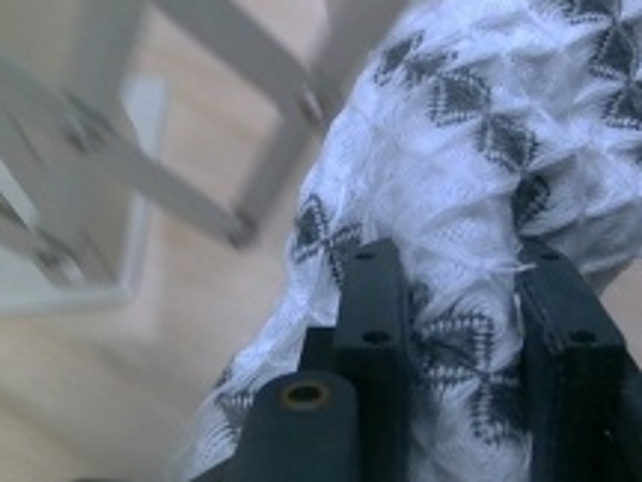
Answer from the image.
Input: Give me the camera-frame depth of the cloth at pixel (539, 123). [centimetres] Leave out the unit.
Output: 10.1
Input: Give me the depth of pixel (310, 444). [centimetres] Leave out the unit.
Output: 6.2
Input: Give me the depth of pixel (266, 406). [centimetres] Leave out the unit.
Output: 6.8
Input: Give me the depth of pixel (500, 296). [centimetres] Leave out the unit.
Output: 8.7
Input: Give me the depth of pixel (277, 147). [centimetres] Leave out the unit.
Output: 19.3
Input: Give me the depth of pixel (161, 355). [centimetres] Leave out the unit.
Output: 25.2
